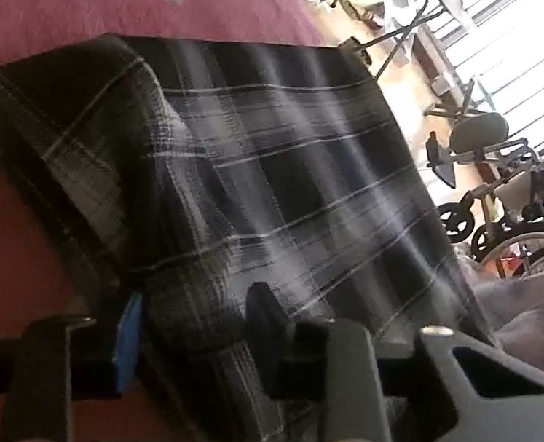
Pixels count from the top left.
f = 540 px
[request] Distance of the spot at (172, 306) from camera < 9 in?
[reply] Yes.
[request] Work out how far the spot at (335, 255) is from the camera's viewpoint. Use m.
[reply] About 0.246 m.
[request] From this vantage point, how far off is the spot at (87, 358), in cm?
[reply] Depth: 8.8 cm.
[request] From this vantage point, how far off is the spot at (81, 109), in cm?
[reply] Approximately 15.7 cm.
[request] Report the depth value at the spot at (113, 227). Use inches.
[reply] The spot at (113, 227) sits about 6.0 in away.
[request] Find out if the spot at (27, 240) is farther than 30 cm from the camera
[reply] No.
